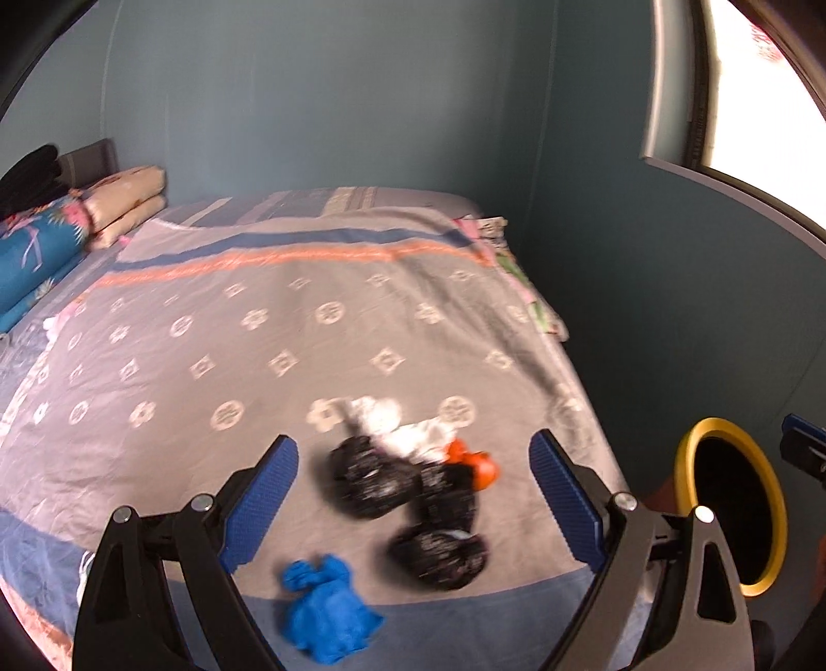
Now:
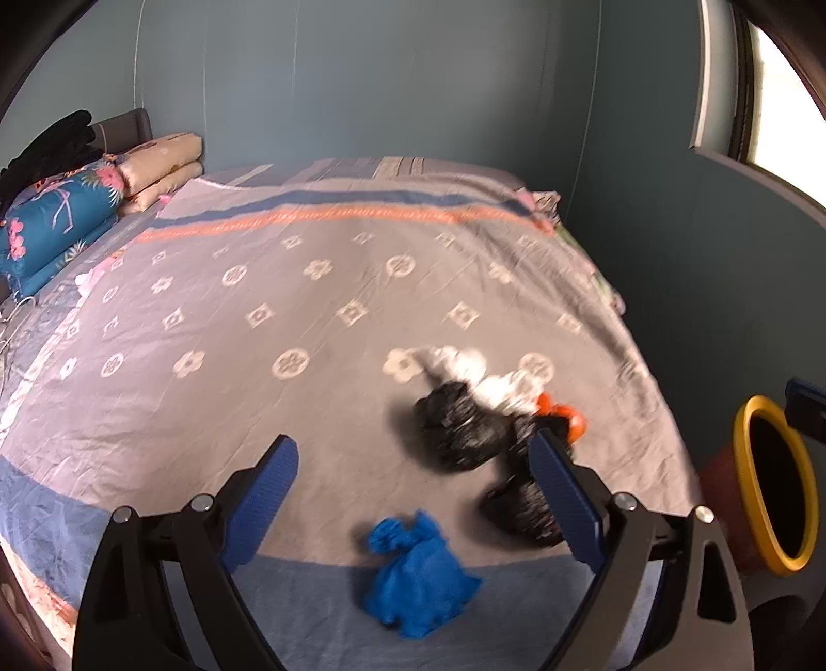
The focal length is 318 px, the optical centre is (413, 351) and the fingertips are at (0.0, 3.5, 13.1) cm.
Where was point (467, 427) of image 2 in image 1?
[369, 480]
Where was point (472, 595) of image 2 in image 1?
[374, 631]
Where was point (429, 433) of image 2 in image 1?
[340, 483]
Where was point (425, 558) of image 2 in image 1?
[328, 596]
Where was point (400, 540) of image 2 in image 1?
[309, 580]
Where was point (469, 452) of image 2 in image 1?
[372, 503]
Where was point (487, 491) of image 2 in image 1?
[396, 536]
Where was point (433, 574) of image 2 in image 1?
[336, 610]
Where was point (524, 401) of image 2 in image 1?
[434, 450]
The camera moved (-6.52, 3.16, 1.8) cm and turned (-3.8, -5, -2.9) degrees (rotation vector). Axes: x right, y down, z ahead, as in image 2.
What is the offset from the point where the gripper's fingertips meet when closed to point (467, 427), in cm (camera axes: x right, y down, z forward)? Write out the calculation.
Same point in image 1: (369, 480)
Lens distortion: too large to triangulate
Estimated depth ≈ 25.8 cm
Right of the camera ≈ 4.6 cm
Down from the camera ≈ 6.4 cm
Offset = (right, down, depth) - fingertips = (4.6, 6.4, 25.8) - (0.0, 3.5, 13.1) = (4.6, 2.9, 12.7) cm
Between the fingers? no
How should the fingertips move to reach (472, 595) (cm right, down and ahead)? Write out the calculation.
Same point in image 1: (374, 631)
Lens distortion: too large to triangulate
Estimated depth ≈ 17.0 cm
Right of the camera ≈ 4.1 cm
Down from the camera ≈ 17.0 cm
Offset = (right, down, depth) - fingertips = (4.1, 17.0, 17.0) - (0.0, 3.5, 13.1) = (4.1, 13.5, 3.9) cm
Between the fingers? no
